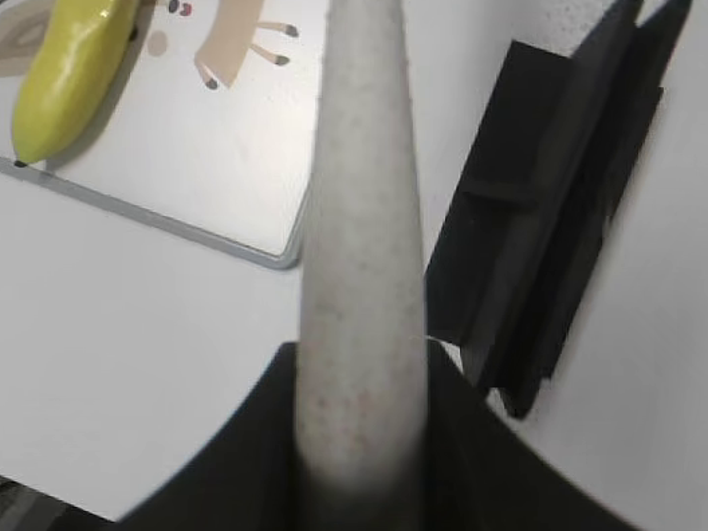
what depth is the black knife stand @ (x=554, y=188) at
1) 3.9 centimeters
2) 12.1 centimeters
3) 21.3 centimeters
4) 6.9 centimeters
3) 21.3 centimeters
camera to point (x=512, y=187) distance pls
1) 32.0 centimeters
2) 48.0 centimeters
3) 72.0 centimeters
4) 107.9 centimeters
1) 32.0 centimeters
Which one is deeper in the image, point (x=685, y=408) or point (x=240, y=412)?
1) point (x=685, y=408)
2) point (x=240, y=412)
1) point (x=685, y=408)
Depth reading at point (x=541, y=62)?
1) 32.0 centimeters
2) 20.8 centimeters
1) 32.0 centimeters
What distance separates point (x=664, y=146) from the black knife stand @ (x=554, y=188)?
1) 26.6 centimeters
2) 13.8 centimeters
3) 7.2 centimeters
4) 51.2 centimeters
2) 13.8 centimeters
